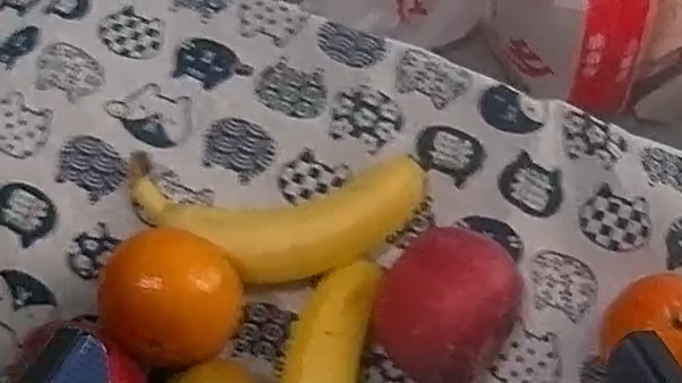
Pushing the orange at pixel (171,294) away from the red apple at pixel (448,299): left or right, camera view?
Left
Which side of the red apple needs a block so the orange at pixel (171,294) can't slide sideways into it, right or left, from the camera's view?
Left
